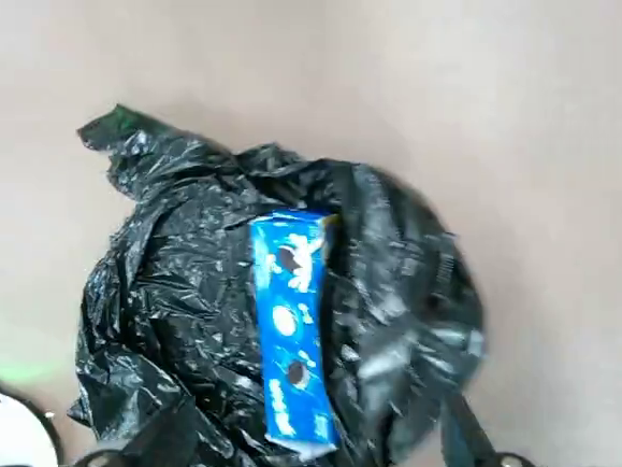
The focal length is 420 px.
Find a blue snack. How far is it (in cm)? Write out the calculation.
Location: (293, 344)
Endpoints: (291, 210), (295, 451)
Size in pixels = √((295 - 291)² + (451 - 210)²) = 241 px
Actual size ≈ 18.6 cm
Distance from the camera = focal length · actual size / size in pixels = 420 · 18.6 / 241 = 32.4 cm
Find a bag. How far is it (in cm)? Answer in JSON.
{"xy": [190, 323], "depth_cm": 39.6}
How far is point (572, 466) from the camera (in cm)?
32.7
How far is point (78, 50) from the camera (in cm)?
38.4
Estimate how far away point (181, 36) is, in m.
0.35
